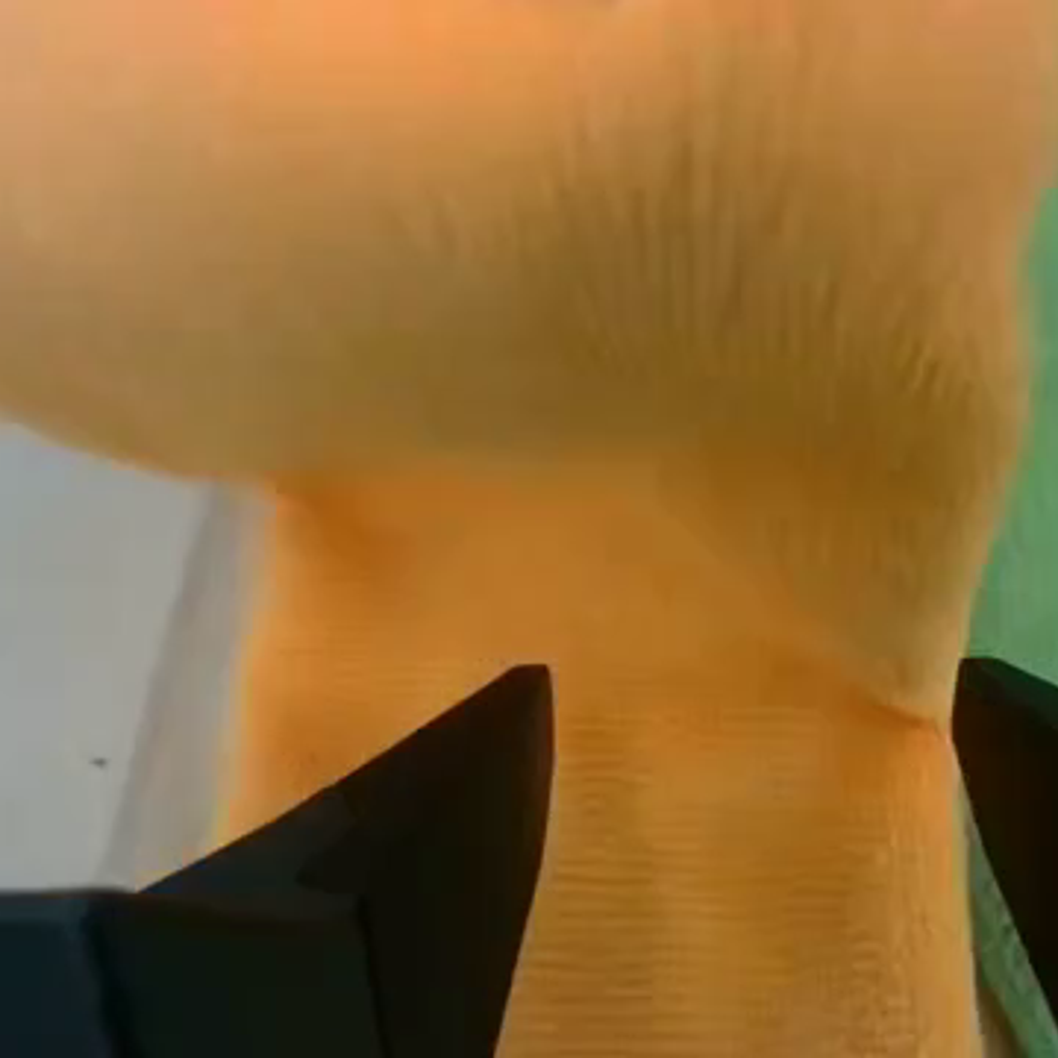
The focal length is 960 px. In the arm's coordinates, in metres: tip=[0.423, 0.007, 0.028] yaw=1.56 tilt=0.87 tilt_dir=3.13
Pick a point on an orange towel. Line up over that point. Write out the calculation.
Orange towel: at (739, 853)
Where the gripper would land: (735, 765)
Offset right in the picture: about 0.000 m
Offset up in the picture: about -0.012 m
Picture right, in the arm's axes = (cos(yaw), sin(yaw)) = (cos(1.56), sin(1.56)) = (0.011, 1.000)
Picture up, in the arm's axes = (-sin(yaw), cos(yaw)) = (-1.000, 0.011)
Move = offset right * picture right + offset up * picture up = 0.000 * (0.011, 1.000) + (-0.012) * (-1.000, 0.011) = (0.012, 0.000) m
New position = tip + move = (0.423, 0.007) + (0.012, 0.000) = (0.435, 0.007) m
Length of the move = sqrt(0.012^2 + 0.000^2) = 0.012 m
Already lined up (within 0.02 m)? 0.012 < 0.02, so yes
